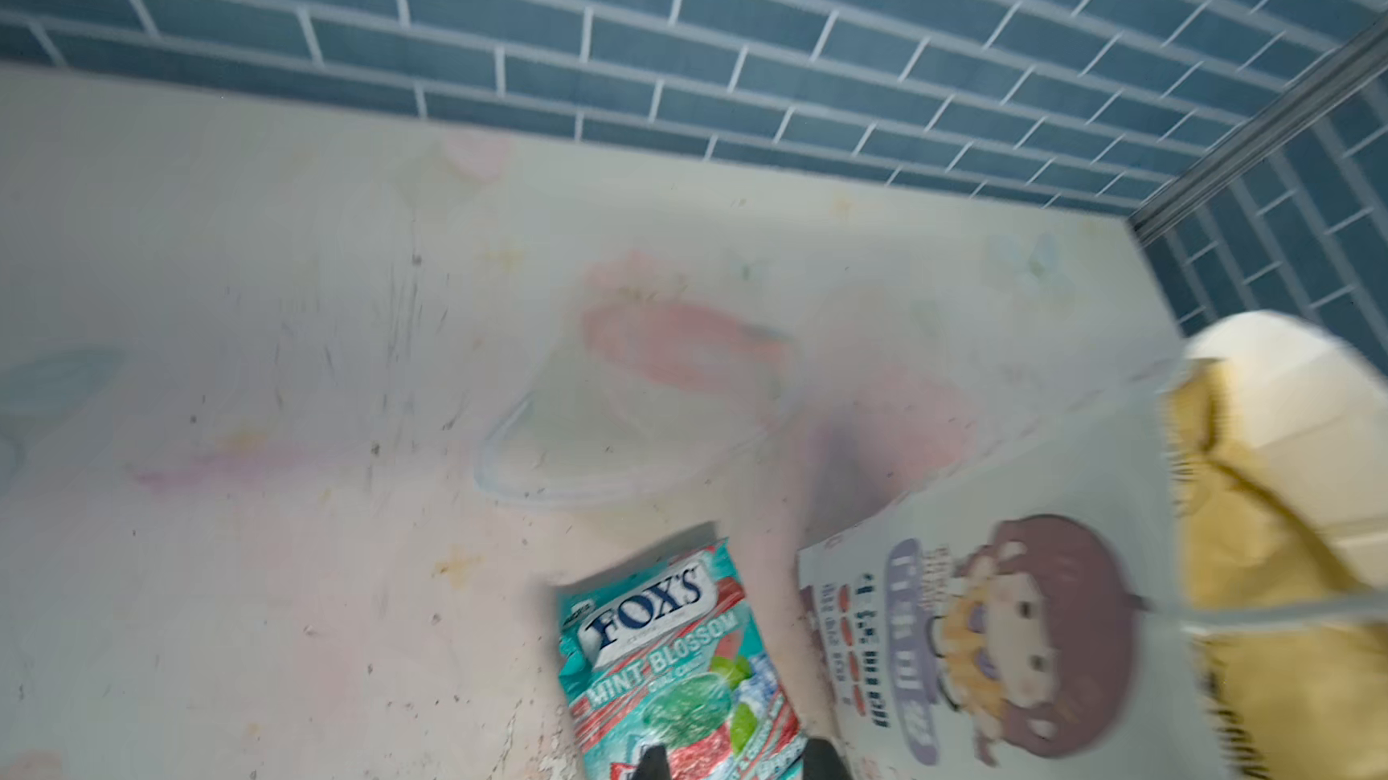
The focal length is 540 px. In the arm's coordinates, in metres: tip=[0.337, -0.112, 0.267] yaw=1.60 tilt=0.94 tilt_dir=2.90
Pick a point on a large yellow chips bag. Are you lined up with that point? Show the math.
Large yellow chips bag: at (1310, 707)
Where the gripper would land if lowered straight down: (580, 731)
Offset right in the picture ≈ 0.237 m
Offset up in the picture ≈ 0.009 m
Picture right, in the arm's axes = (cos(yaw), sin(yaw)) = (cos(1.60), sin(1.60)) = (-0.029, 1.000)
Picture up, in the arm's axes = (-sin(yaw), cos(yaw)) = (-1.000, -0.029)
Move = offset right × picture right + offset up × picture up = 0.237 × (-0.029, 1.000) + 0.009 × (-1.000, -0.029) = (-0.016, 0.237) m
New position = tip + move = (0.337, -0.112) + (-0.016, 0.237) = (0.321, 0.125) m
Distance to move = √((-0.016)² + 0.237²) = 0.238 m
Lined up (within 0.02 m)? 0.238 ≥ 0.02, so no
